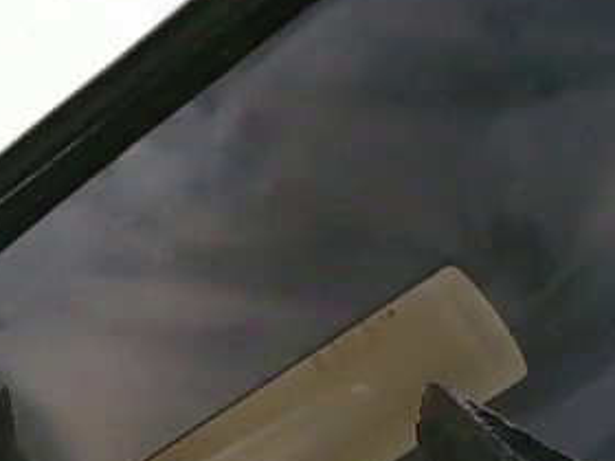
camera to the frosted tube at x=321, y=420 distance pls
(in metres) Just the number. 0.270
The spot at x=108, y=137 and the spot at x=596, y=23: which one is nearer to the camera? spot at x=108, y=137
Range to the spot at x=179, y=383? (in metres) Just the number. 0.277
